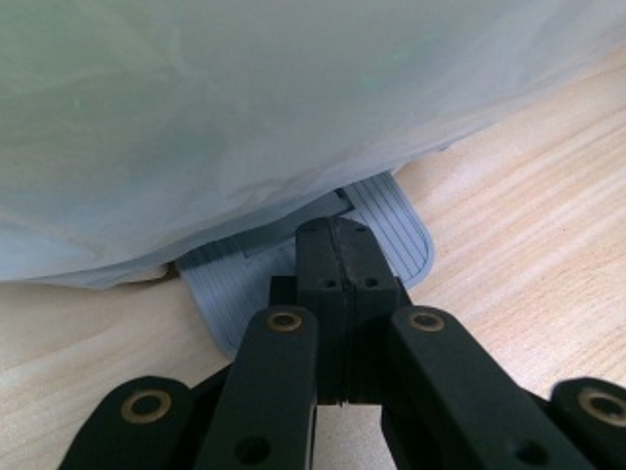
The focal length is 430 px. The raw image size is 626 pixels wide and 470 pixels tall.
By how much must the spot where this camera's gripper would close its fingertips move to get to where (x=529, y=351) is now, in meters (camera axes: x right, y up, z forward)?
(0.058, -0.026, 0.012)

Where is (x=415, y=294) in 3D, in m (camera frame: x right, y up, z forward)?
(0.031, -0.018, 0.131)

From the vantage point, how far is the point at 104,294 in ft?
0.399

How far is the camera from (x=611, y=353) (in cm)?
12.8

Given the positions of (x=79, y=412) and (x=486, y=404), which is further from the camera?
(x=79, y=412)

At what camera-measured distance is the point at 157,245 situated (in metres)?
0.081

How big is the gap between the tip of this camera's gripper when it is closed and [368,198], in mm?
31

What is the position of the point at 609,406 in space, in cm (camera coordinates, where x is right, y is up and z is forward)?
(3.9, -2.3, 5.7)

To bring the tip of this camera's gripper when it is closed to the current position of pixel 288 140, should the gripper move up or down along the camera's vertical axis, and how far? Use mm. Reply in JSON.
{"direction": "up", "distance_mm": 22}

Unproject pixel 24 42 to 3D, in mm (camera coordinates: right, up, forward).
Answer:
(-30, 20, 43)

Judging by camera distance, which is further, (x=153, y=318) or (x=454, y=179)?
(x=454, y=179)

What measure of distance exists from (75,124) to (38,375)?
0.087 m

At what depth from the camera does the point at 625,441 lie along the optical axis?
0.168ft

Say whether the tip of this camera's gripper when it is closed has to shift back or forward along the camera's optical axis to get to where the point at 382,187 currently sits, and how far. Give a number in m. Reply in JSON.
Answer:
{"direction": "forward", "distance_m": 0.023}

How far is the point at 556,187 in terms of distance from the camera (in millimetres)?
160

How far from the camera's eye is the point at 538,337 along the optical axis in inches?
5.04

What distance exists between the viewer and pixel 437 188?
15.4 centimetres

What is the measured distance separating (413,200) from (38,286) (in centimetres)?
12.2

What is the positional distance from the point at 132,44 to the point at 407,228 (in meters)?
0.100

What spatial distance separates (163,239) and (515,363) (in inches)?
4.07

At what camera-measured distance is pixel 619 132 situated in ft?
0.590

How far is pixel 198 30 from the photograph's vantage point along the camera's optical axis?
47 millimetres

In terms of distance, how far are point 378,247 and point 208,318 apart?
0.054 m

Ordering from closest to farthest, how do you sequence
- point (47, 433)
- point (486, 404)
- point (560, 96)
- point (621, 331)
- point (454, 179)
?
1. point (486, 404)
2. point (47, 433)
3. point (621, 331)
4. point (454, 179)
5. point (560, 96)

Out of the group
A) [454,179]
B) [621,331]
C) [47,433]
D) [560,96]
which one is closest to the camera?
[47,433]

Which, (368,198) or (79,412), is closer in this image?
(79,412)

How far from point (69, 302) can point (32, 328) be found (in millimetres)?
11
